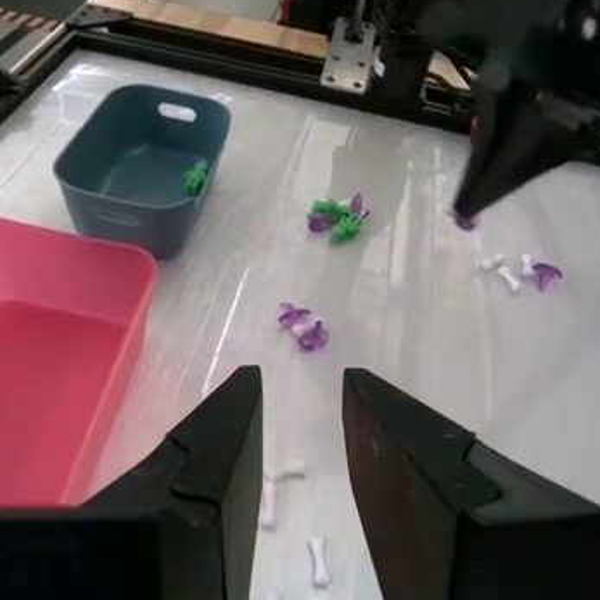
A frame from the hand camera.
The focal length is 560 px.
Sideways adjustment for the white bone at (320,573)? Answer: right 0.024 m
Along the gripper's pointing direction, how far is the fingertip plane from the white bone at (320,573)? Answer: 0.125 m
offset fingertips→the teal bin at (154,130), gripper frame, all three axes Answer: left 0.100 m, up 0.022 m, forward 0.420 m
What vertical correction in the tool frame aligns the tool tip with the white bone at (320,573)? Answer: down 0.179 m
